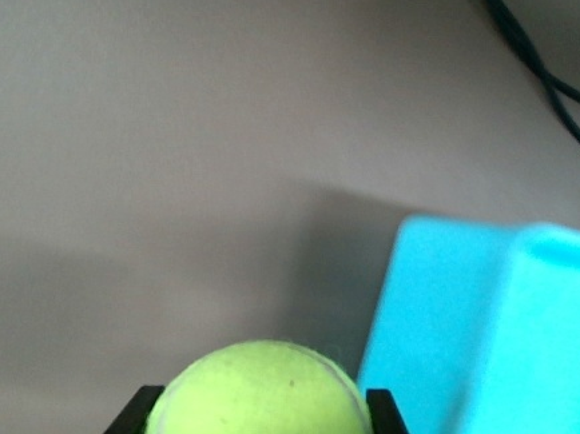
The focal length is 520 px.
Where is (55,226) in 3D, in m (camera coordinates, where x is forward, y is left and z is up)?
(0.212, 0.095, -0.004)

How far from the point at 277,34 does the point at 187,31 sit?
0.039m

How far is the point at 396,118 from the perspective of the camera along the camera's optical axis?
0.835 feet

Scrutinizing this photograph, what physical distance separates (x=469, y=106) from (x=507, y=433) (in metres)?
0.194

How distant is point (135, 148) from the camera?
218mm

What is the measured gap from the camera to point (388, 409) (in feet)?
0.452

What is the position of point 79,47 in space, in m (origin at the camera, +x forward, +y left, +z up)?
(0.208, 0.084, 0.068)

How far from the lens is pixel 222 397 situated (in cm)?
12.7

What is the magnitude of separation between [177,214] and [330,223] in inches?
2.82

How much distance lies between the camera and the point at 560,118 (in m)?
0.294

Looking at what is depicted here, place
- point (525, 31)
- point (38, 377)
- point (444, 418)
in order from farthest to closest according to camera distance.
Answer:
1. point (525, 31)
2. point (38, 377)
3. point (444, 418)

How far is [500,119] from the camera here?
0.914ft

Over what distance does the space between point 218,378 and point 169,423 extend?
0.016 metres

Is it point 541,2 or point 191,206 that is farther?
point 541,2

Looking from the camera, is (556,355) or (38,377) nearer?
(38,377)

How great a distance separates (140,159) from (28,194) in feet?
0.150

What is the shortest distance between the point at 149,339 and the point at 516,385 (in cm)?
21.5

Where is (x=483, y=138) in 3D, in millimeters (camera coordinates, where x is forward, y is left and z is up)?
(275, -103, 42)

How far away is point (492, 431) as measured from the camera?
0.980 ft

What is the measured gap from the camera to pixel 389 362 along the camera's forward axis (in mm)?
241

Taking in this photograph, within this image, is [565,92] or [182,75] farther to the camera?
[565,92]

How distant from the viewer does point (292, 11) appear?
0.232 metres

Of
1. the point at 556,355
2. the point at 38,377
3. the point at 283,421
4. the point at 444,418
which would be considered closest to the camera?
the point at 283,421
